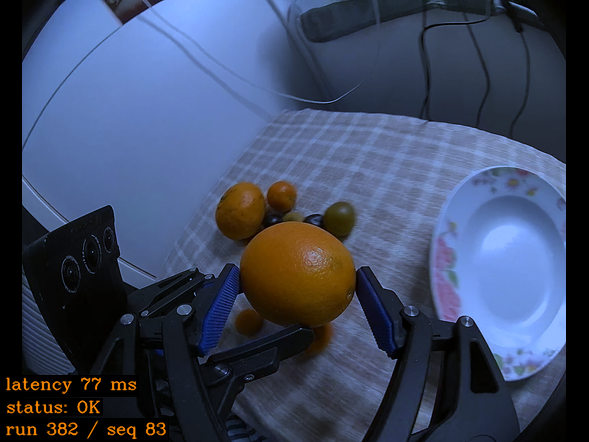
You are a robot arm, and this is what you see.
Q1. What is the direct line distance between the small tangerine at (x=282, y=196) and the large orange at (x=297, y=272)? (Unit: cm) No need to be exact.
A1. 16 cm

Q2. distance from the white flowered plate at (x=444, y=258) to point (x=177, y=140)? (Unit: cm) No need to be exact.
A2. 42 cm

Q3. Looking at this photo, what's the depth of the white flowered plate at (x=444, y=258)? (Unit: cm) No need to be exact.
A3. 12 cm

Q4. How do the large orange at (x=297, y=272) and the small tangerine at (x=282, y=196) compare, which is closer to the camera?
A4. the large orange

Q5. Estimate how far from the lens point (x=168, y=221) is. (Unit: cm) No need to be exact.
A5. 36 cm

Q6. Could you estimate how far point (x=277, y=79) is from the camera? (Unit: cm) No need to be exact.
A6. 42 cm

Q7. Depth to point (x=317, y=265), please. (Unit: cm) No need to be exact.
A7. 10 cm

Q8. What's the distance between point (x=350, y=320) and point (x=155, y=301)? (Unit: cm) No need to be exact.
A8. 16 cm

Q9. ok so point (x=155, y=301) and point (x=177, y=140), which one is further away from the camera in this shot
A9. point (x=177, y=140)

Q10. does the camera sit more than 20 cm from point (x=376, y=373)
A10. no

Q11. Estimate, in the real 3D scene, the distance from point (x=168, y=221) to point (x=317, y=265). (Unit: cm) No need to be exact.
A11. 37 cm

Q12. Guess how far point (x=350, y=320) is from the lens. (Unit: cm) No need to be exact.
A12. 16 cm

